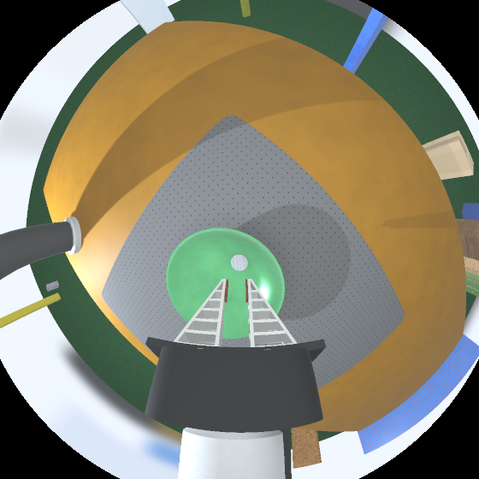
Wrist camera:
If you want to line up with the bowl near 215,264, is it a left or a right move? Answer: Confirmed: left.
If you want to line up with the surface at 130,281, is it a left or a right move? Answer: Confirmed: left.
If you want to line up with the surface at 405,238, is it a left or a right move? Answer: Confirmed: right.
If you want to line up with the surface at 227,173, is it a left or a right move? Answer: Confirmed: left.
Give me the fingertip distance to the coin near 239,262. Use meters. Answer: Around 0.069 meters, I'd say.
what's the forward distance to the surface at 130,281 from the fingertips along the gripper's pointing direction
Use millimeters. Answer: Looks like 73 millimeters.
